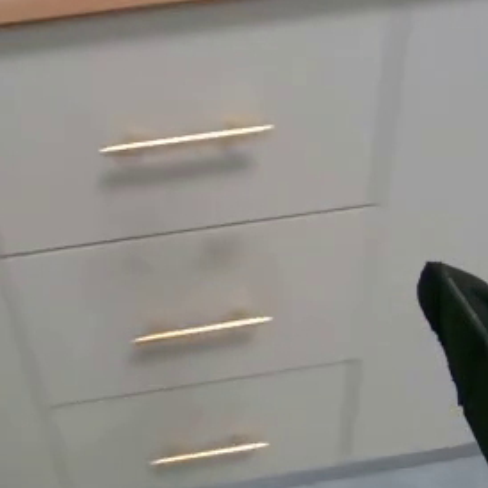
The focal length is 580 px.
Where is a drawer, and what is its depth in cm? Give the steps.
Pixel: (75, 86)
Endpoints: (167, 10), (196, 227)
Span in pixels = √((196 − 167)² + (227 − 10)²) = 219 px
Real span ≈ 21.5 cm
Depth = focal length × real span / span in pixels = 580 × 21.5 / 219 = 56.9 cm
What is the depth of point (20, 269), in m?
0.62
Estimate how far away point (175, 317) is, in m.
0.69
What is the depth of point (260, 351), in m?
0.74
